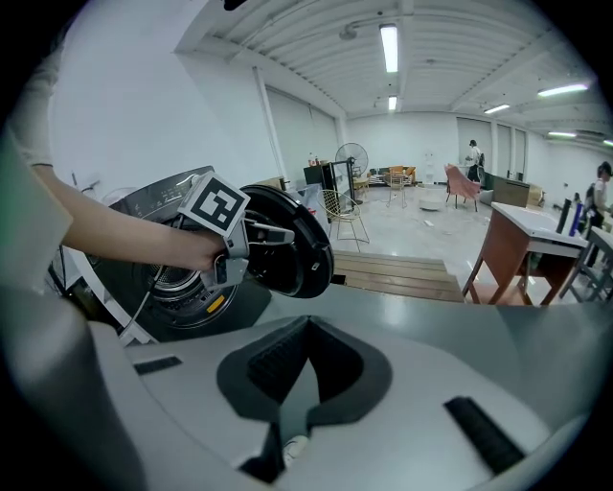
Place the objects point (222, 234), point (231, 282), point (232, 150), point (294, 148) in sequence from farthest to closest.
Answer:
1. point (294, 148)
2. point (232, 150)
3. point (231, 282)
4. point (222, 234)

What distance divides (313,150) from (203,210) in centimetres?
364.8

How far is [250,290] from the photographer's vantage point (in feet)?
2.55

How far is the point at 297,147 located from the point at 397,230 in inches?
93.45

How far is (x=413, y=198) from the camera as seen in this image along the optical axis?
3.25 metres

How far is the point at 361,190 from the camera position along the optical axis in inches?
170.99

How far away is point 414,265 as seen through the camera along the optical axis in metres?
1.15

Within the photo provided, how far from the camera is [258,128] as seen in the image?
152.0 cm

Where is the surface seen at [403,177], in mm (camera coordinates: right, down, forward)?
(3296, -2368, 4249)

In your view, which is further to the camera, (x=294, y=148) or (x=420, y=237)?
(x=294, y=148)

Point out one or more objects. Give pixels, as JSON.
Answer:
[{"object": "drum", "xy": [182, 283]}, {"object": "door", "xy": [301, 258]}]

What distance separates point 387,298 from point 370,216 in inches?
88.66

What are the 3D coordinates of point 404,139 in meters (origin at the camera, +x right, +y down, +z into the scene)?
(3.392, -3.777, 3.892)

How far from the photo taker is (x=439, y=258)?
1.33 metres

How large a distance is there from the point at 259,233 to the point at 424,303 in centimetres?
91.5

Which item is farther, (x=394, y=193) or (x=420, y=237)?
(x=394, y=193)

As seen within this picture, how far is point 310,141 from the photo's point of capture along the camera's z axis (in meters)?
2.92

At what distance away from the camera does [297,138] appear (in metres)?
2.47
